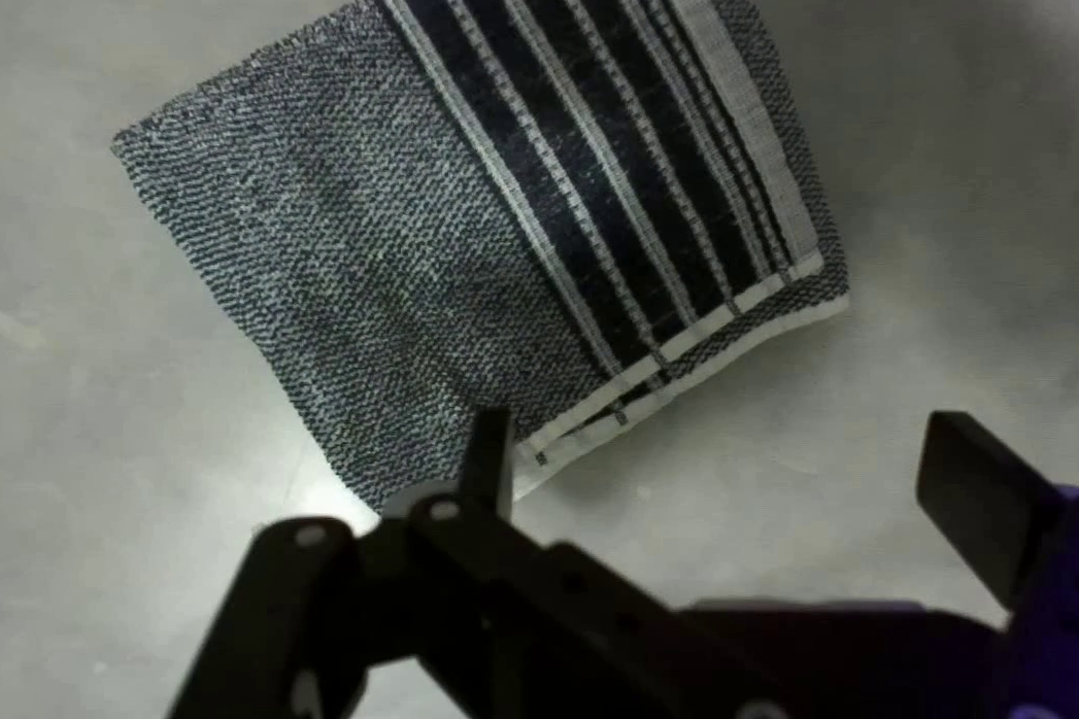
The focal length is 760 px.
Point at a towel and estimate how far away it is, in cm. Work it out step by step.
Location: (384, 236)
Endpoints: (259, 350), (775, 46)
Apparent size = √((775 - 259)² + (350 - 46)²) = 599 px
Actual size ≈ 24.2 cm
Depth = focal length · actual size / apparent size = 760 · 24.2 / 599 = 30.7 cm
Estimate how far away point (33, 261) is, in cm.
31.2
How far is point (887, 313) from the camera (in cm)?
37.2
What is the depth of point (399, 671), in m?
0.333
